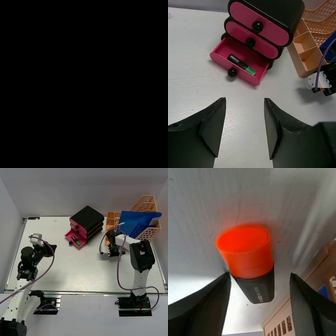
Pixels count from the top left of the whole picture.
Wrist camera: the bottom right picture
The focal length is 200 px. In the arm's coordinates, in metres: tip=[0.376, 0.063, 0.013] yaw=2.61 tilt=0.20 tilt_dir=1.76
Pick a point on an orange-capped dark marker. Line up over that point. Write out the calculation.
Orange-capped dark marker: pixel (245, 249)
Going straight down, the gripper lands at: (258, 270)
Error right in the picture ≈ -0.006 m
Error up in the picture ≈ 0.055 m
Picture right, in the arm's axes = (cos(yaw), sin(yaw)) = (cos(2.61), sin(2.61)) = (-0.862, 0.507)
Picture up, in the arm's axes = (-sin(yaw), cos(yaw)) = (-0.507, -0.862)
Move = error right * picture right + error up * picture up = -0.006 * (-0.862, 0.507) + 0.055 * (-0.507, -0.862) = (-0.023, -0.050) m
Goal = tip + move = (0.376, 0.063) + (-0.023, -0.050) = (0.353, 0.013) m
Distance to move = sqrt((-0.023)^2 + (-0.050)^2) = 0.055 m
Lined up before the move (within 0.02 m)? 0.055 >= 0.02, so no
